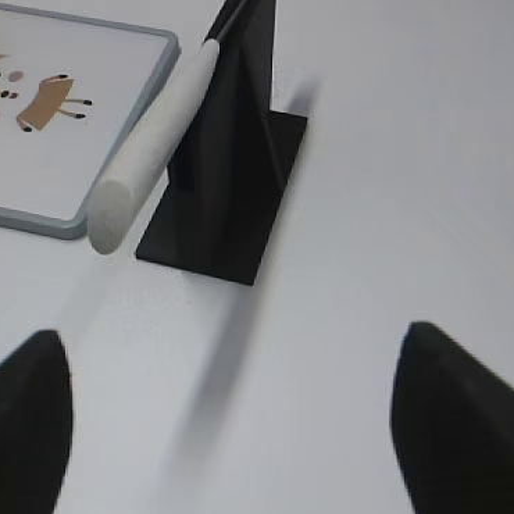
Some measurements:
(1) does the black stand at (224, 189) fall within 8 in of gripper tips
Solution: No
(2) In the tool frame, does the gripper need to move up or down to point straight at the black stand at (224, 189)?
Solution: Down
